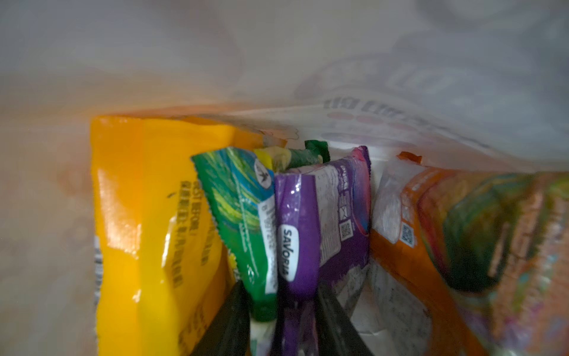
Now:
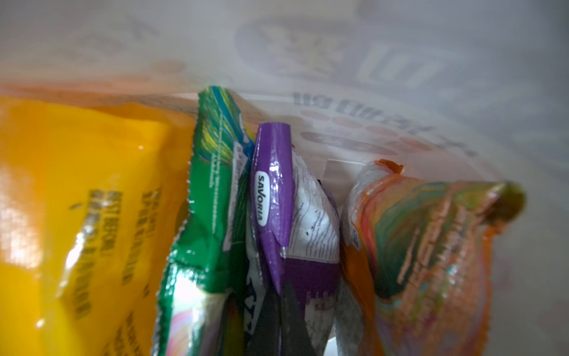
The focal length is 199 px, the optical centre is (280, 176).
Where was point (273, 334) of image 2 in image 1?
on the gripper
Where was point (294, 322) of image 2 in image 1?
on the gripper
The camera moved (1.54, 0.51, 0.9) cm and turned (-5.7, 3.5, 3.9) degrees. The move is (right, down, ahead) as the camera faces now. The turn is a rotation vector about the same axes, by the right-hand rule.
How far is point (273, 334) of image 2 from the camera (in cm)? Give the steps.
Match in image 1: it moves with the camera, so can't triangulate
Depth ≈ 6.3 cm
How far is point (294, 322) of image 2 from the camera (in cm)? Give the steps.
Match in image 1: it moves with the camera, so can't triangulate
Depth ≈ 6.7 cm
